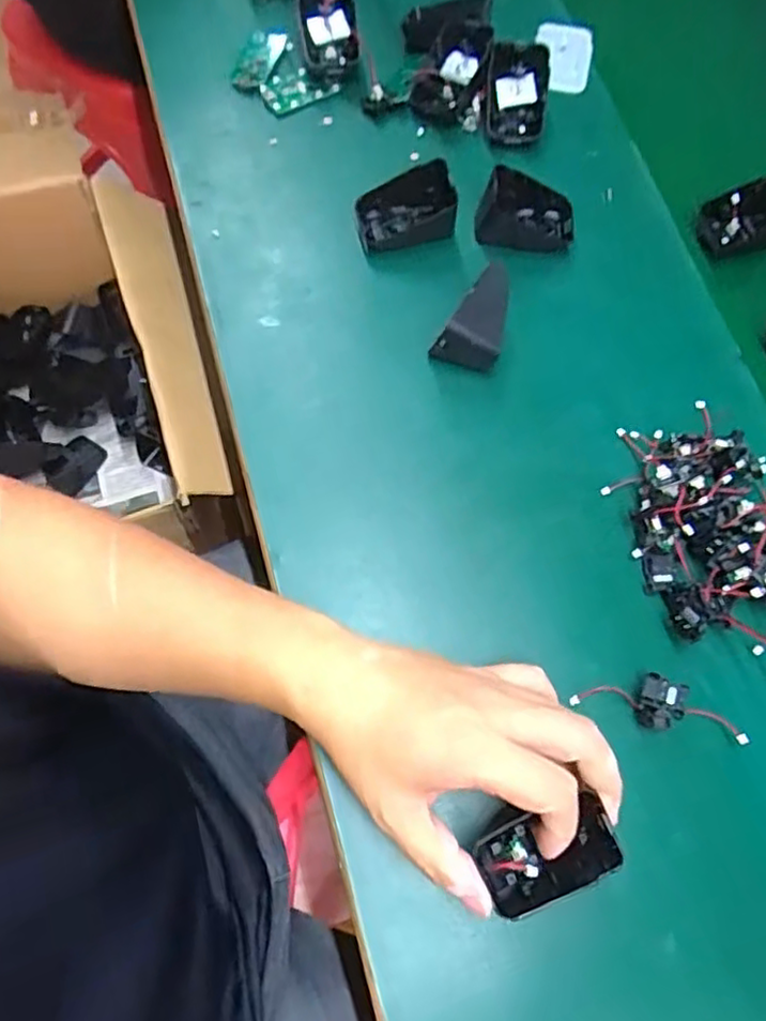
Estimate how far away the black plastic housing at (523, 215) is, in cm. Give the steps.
Opposite edges: (474, 220), (573, 220)
True size ≈ 7.1 cm
Size in pixels = 573 - 474 = 99 px
Focal length ≈ 690 px
Distance from the camera = focal length × true size / size in pixels = 690 × 7.1 / 99 = 49.5 cm
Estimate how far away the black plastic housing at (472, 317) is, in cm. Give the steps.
Opposite edges: (501, 263), (436, 361)
True size ≈ 7.9 cm
Size in pixels = √((501 - 436)² + (361 - 263)²) = 118 px
Distance from the camera = focal length × true size / size in pixels = 690 × 7.9 / 118 = 46.2 cm
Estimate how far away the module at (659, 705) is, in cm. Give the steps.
Opposite edges: (575, 694), (749, 744)
True size ≈ 10.3 cm
Size in pixels = √((749 - 575)² + (744 - 694)²) = 181 px
Distance from the camera = focal length × true size / size in pixels = 690 × 10.3 / 181 = 39.3 cm
